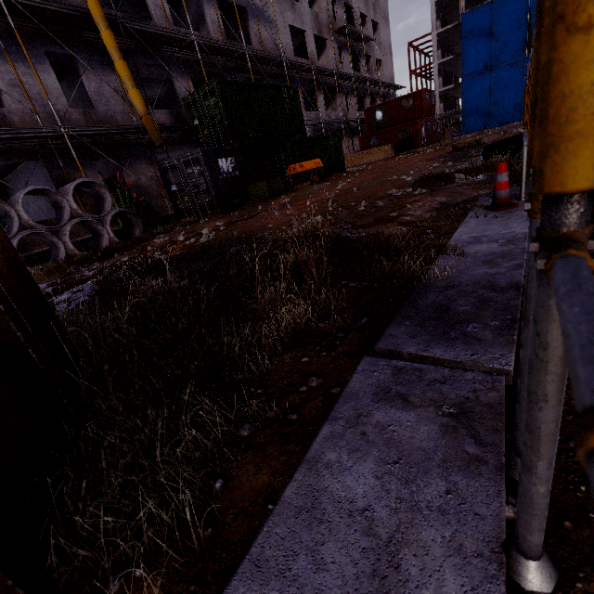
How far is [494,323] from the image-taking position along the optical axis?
5.06 ft

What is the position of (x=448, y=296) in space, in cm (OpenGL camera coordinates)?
(97, 0, -190)

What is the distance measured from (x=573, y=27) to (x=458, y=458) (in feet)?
3.44

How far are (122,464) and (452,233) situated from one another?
338 cm

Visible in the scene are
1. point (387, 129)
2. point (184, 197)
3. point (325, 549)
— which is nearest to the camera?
point (325, 549)

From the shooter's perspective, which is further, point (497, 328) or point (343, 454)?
point (497, 328)

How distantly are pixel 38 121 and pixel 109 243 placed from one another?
7058 mm

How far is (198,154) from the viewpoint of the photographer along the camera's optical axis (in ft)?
38.0

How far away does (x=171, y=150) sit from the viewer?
2067 cm

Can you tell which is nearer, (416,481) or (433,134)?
(416,481)

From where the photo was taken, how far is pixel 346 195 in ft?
29.1

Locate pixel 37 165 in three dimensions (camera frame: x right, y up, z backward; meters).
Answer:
(-11.50, 5.82, -13.16)

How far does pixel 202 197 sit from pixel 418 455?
42.8 feet

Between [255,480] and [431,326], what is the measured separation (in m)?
1.17

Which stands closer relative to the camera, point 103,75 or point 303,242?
point 303,242

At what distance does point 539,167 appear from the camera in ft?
1.26

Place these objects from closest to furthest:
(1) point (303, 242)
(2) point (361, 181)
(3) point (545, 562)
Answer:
(3) point (545, 562) < (1) point (303, 242) < (2) point (361, 181)

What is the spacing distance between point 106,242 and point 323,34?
30.9m

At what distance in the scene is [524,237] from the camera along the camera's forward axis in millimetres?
2512

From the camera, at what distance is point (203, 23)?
1867 cm

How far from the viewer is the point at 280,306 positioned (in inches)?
87.5

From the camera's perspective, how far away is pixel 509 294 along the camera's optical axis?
1.76 metres

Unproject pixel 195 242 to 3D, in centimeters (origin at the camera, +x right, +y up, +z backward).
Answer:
(-250, 133, -729)
